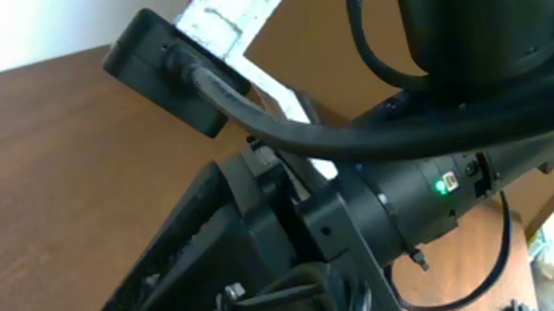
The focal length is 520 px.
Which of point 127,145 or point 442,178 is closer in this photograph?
point 442,178

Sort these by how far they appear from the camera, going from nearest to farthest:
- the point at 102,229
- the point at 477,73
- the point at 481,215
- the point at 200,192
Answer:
1. the point at 477,73
2. the point at 200,192
3. the point at 102,229
4. the point at 481,215

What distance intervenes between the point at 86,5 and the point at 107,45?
10.8 cm

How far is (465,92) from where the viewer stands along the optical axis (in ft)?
0.582

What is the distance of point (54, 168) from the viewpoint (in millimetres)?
598

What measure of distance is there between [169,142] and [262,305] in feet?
1.915

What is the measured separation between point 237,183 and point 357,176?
1.68 inches

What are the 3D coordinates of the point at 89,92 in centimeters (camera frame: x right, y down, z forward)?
(-25.0, -8.5, 75.4)

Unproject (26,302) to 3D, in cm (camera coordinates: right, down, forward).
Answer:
(-19.9, 11.9, 45.1)

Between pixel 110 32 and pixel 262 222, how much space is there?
79.6 centimetres

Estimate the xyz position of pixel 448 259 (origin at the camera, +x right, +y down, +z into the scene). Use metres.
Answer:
(0.258, 0.157, 0.746)

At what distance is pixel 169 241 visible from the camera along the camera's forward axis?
0.686 feet

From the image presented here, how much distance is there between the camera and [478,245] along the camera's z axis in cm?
81.8

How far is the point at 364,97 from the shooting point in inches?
39.61

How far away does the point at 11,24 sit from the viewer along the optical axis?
0.690 meters

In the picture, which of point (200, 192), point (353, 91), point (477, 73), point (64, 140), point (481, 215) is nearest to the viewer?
point (477, 73)

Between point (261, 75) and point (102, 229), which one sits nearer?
point (261, 75)

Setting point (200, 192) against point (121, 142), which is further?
point (121, 142)

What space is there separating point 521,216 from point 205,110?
0.968 m

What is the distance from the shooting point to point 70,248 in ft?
1.689

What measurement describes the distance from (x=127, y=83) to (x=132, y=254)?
0.400 meters

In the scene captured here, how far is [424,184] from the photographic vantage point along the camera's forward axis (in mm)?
179

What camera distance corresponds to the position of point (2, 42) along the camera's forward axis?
69.3 centimetres
